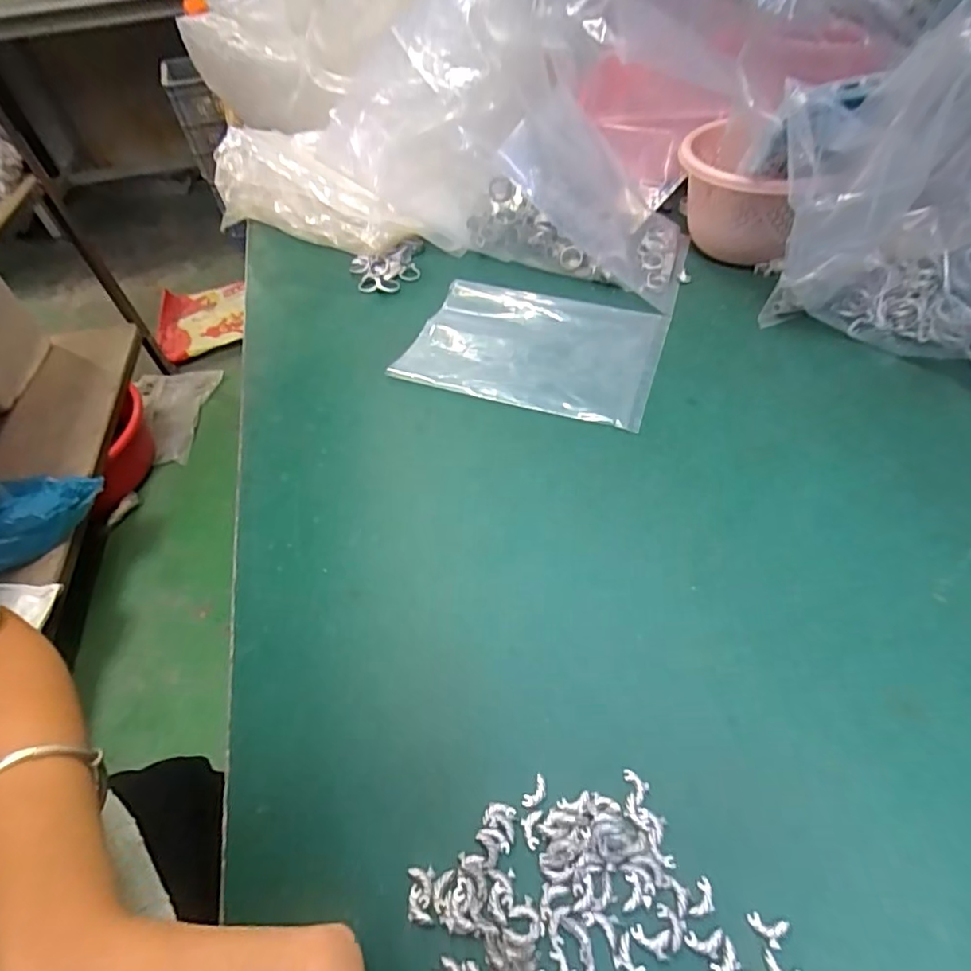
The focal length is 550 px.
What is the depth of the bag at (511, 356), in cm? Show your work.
Edge pixels: (423, 325), (654, 375)
Real size ≈ 19.3 cm
Size in pixels = sqrt((654 - 423)^2 + (375 - 325)^2) = 236 px
Distance = focal length * real size / size in pixels = 550 * 19.3 / 236 = 45.0 cm
